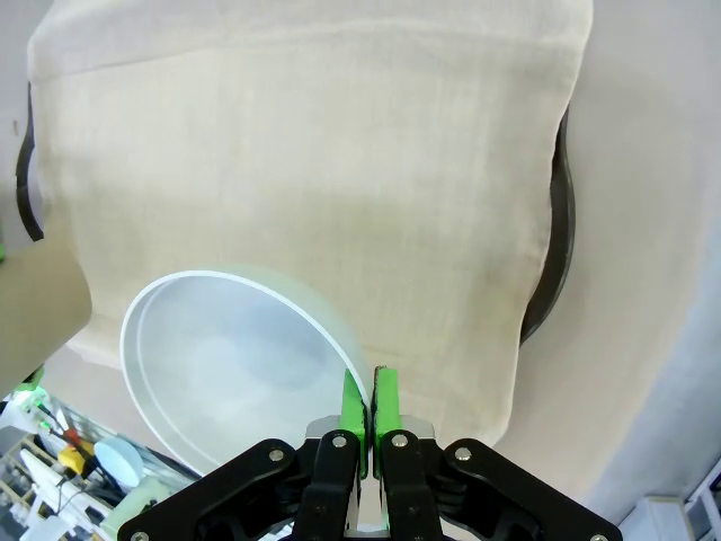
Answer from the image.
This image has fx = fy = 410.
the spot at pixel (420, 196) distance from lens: 8.8 in
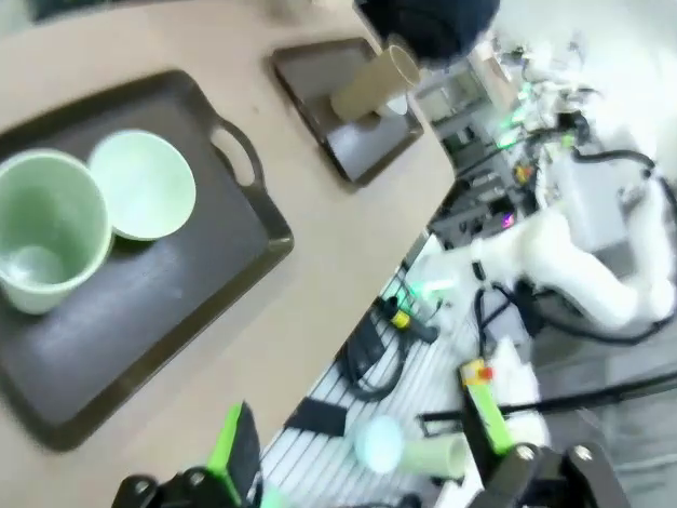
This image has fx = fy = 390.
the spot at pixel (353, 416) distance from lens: 28.7 in
